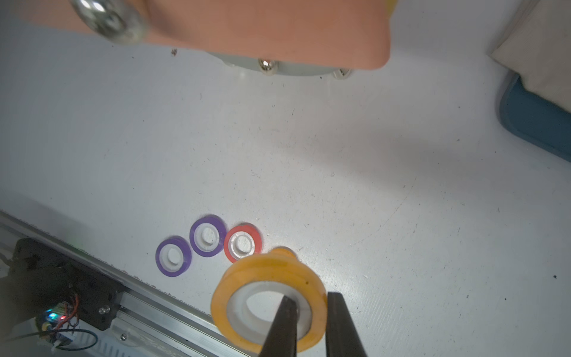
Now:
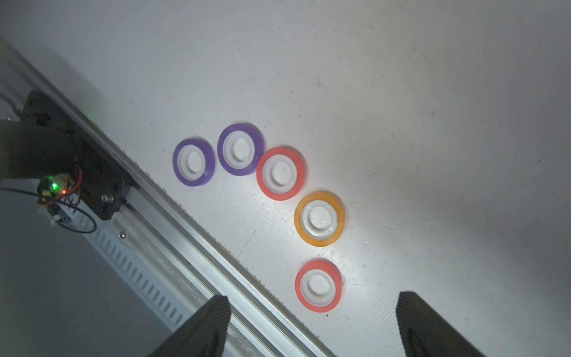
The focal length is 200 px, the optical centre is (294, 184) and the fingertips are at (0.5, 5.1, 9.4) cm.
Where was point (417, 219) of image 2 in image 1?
[346, 246]
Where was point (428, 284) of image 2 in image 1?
[368, 290]
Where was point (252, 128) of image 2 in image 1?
[213, 217]
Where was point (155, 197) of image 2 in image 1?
[146, 294]
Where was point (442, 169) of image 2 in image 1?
[350, 208]
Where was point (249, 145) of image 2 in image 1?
[214, 231]
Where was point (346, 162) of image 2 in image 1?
[287, 222]
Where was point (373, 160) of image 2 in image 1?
[305, 215]
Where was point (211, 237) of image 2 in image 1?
[200, 312]
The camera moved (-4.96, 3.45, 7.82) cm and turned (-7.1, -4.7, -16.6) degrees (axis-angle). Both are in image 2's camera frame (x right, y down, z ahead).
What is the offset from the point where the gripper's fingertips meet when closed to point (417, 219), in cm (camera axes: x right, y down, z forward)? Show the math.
Match in image 1: (346, 246)
Lens distortion: small
Without the rotation = (346, 246) rotated by (7.1, 4.7, 16.6) degrees = (345, 235)
Disparity in x = 345 − 417 = -72 px
Pixels from centre = 345 − 294 = 51 px
Depth = (focal length × move right − pixels from centre × move ahead) / disparity = (200 × (-4.96) − 51 × 7.82) / (-72) = (-992 − 398.82) / (-72) = -1390.82 / (-72) = 19.3 cm
Right of the camera ≈ 11.8 cm
Down from the camera ≈ 3.1 cm
From the fingertips = (right, down, depth) − fingertips = (11.8, 3.1, 19.3) − (0.5, 5.1, 9.4) = (11.3, -2.0, 9.9) cm
Between the fingers? no
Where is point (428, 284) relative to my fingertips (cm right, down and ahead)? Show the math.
Match in image 1: (368, 290)
Lens distortion: small
Without the rotation = (368, 290) rotated by (7.1, 4.7, 16.6) degrees = (353, 281)
Disparity in x = 353 − 428 = -75 px
Pixels from centre = 353 − 294 = 59 px
Depth = (focal length × move right − pixels from centre × move ahead) / disparity = (200 × (-4.96) − 59 × 7.82) / (-75) = (-992 − 461.38) / (-75) = -1453.38 / (-75) = 19.4 cm
Right of the camera ≈ 13.0 cm
Down from the camera ≈ 9.0 cm
From the fingertips = (right, down, depth) − fingertips = (13.0, 9.0, 19.4) − (0.5, 5.1, 9.4) = (12.5, 3.9, 10.0) cm
Between the fingers? no
